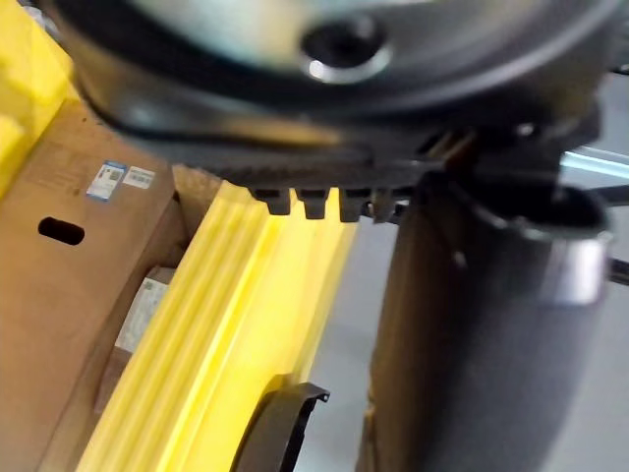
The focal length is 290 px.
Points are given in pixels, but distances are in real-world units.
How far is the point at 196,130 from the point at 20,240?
0.582m

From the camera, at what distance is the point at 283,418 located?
0.289m

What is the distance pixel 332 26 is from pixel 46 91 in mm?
676

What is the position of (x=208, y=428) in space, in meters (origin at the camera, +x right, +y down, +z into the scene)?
(-0.073, 0.106, 0.183)

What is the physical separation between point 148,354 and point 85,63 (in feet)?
0.545

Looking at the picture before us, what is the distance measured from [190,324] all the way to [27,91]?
0.566 metres

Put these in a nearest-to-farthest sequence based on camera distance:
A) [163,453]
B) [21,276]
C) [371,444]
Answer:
[371,444]
[163,453]
[21,276]

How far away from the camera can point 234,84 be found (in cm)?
4.5

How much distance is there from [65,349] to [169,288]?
1.122 feet

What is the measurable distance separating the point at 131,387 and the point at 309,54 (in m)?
0.194

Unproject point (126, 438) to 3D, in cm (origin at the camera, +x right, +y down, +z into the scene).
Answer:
(-10.8, 9.7, 15.7)

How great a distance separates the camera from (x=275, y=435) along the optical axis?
28.2 cm

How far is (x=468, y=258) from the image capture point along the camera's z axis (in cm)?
4.7

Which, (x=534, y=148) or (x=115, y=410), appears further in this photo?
(x=115, y=410)

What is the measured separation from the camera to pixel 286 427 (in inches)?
11.18

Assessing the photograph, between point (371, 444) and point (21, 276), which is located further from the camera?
point (21, 276)

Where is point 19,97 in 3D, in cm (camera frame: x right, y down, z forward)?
(-47.9, -24.7, 43.9)

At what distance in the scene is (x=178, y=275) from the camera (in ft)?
0.602

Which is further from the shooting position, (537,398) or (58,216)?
(58,216)

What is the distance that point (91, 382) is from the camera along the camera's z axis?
0.395 metres

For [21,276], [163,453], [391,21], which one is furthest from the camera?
[21,276]

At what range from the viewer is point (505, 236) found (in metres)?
0.043

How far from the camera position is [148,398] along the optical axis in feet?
0.530
